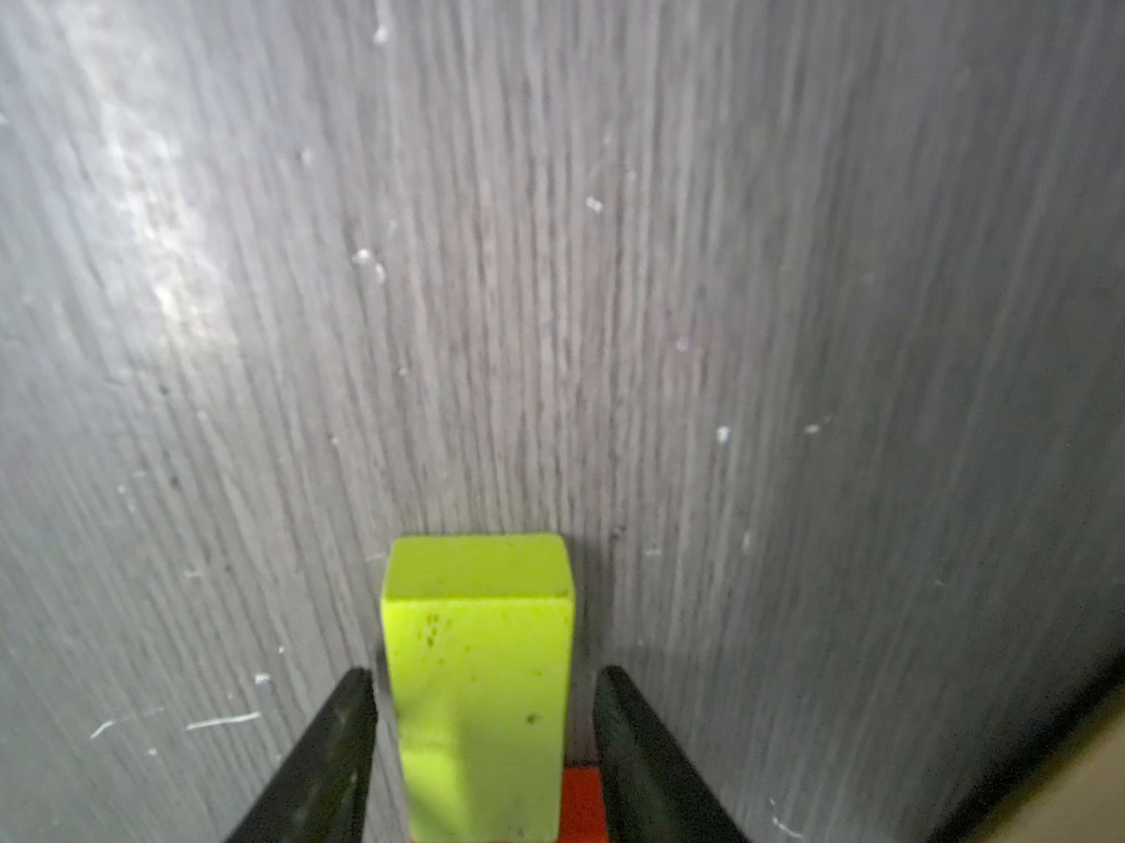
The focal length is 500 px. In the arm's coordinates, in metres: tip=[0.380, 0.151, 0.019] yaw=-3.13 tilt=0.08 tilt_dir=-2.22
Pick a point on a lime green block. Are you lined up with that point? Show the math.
Lime green block: at (477, 598)
Going straight down, the gripper lands at: (496, 691)
Gap right in the image ≈ -0.004 m
Gap up in the image ≈ 0.030 m
Image right, in the arm's axes = (cos(yaw), sin(yaw)) = (cos(-3.13), sin(-3.13)) = (-1.000, -0.012)
Image up, in the arm's axes = (-sin(yaw), cos(yaw)) = (0.012, -1.000)
Move = gap right × image right + gap up × image up = -0.004 × (-1.000, -0.012) + 0.030 × (0.012, -1.000) = (0.004, -0.030) m
New position = tip + move = (0.380, 0.151) + (0.004, -0.030) = (0.384, 0.121) m
Length of the move = √(0.004² + (-0.030)²) = 0.030 m
Lined up (within 0.02 m)? 0.030 ≥ 0.02, so no
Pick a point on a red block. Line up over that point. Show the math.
Red block: at (581, 795)
Going straight down, the gripper lands at: (496, 691)
Gap right in the image ≈ 0.018 m
Gap up in the image ≈ -0.027 m
Image right, in the arm's axes = (cos(yaw), sin(yaw)) = (cos(-3.13), sin(-3.13)) = (-1.000, -0.012)
Image up, in the arm's axes = (-sin(yaw), cos(yaw)) = (0.012, -1.000)
Move = gap right × image right + gap up × image up = 0.018 × (-1.000, -0.012) + (-0.027) × (0.012, -1.000) = (-0.018, 0.027) m
New position = tip + move = (0.380, 0.151) + (-0.018, 0.027) = (0.362, 0.178) m
Length of the move = √((-0.018)² + 0.027²) = 0.032 m
Lined up before the move (within 0.02 m)? 0.032 ≥ 0.02, so no
